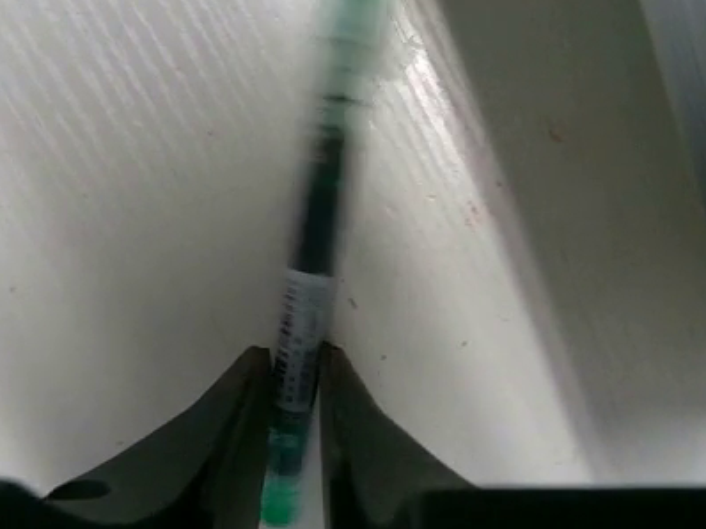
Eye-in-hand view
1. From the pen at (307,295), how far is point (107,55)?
Roughly 6.0 centimetres in a straight line.
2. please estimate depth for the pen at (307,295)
Looks like 13.9 centimetres.
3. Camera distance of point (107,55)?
13.2 centimetres, roughly.
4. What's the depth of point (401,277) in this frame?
Its depth is about 14.5 centimetres.
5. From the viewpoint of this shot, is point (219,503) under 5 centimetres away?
no
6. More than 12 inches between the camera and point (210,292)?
no
